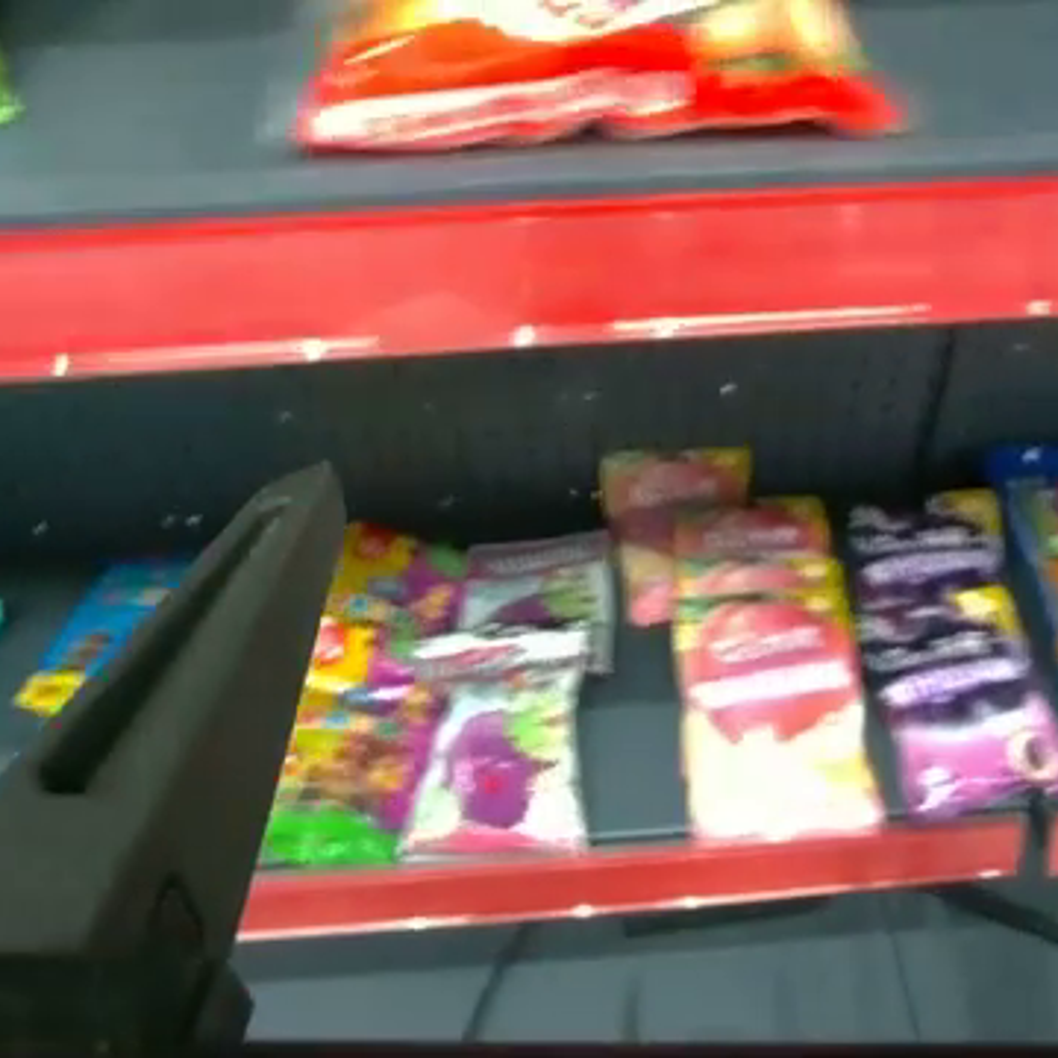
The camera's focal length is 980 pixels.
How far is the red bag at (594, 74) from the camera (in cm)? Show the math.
True span ≈ 16.5 cm
Opposite edges: (315, 74), (862, 74)
Span in pixels = 862 - 315 = 547 px
Distance from the camera = focal length · true span / span in pixels = 980 · 16.5 / 547 = 29.6 cm
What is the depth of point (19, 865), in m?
0.07
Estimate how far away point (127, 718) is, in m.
0.09
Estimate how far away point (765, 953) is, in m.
0.91
